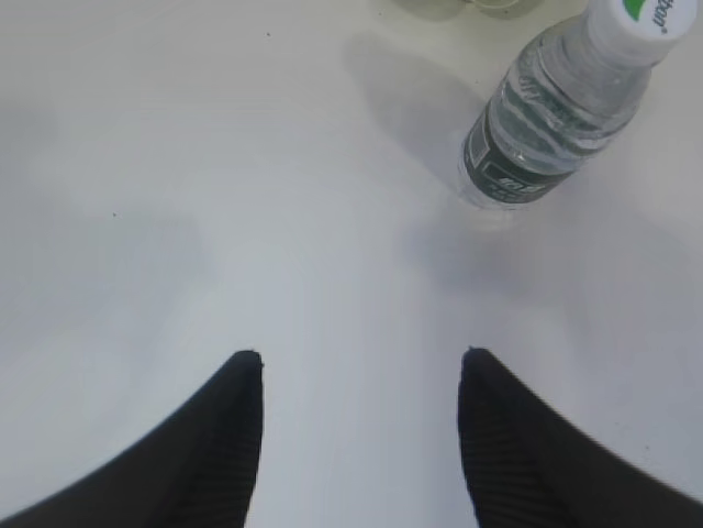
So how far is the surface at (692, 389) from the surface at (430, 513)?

0.175 metres

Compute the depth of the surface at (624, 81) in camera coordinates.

0.205 metres

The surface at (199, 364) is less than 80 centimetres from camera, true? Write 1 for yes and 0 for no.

1

